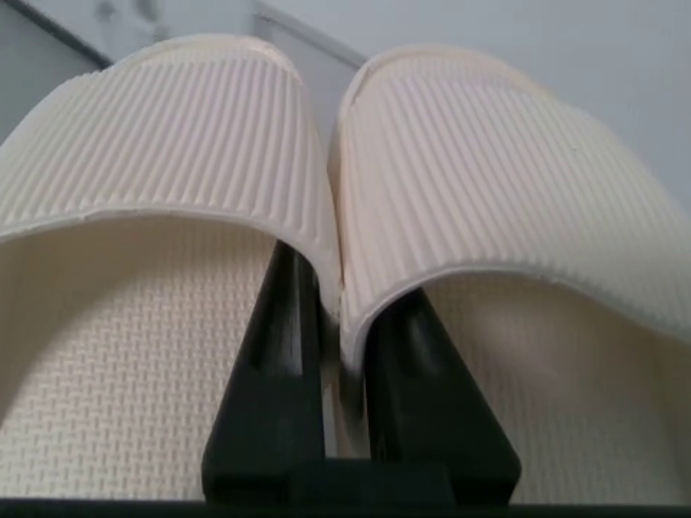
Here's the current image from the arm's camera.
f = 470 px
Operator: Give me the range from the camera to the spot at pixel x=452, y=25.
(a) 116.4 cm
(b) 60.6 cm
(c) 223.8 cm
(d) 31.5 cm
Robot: d
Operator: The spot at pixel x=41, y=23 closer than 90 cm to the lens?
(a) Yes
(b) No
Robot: b
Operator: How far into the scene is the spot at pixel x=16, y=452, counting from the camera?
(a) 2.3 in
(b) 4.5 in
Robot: b
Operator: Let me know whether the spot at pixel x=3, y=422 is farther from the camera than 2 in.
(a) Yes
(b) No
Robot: a
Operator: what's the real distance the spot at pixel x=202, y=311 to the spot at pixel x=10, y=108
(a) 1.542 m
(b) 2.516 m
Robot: a
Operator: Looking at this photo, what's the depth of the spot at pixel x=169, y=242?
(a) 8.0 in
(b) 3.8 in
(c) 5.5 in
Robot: c
